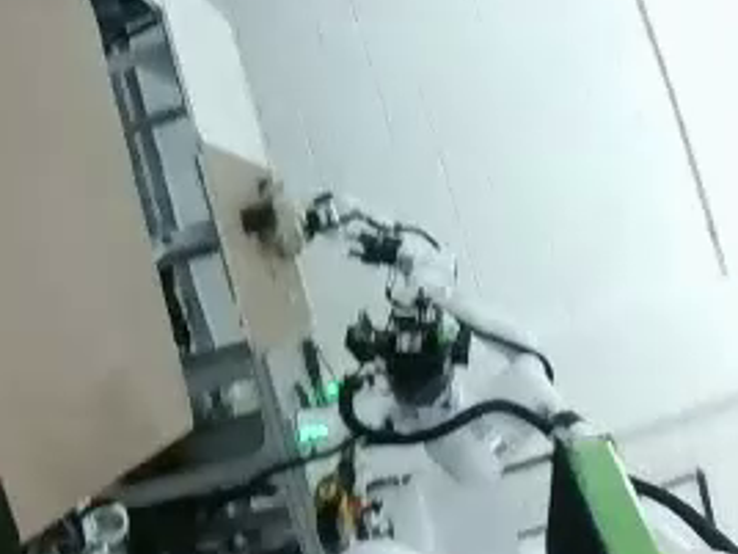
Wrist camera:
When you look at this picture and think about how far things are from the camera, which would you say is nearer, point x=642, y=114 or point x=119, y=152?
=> Point x=119, y=152
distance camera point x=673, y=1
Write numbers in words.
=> Fourteen feet
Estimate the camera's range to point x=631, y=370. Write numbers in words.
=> Fourteen feet
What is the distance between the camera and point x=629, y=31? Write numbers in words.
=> Fourteen feet
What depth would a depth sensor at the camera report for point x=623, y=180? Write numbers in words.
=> Fourteen feet
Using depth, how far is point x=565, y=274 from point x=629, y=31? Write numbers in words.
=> Four feet
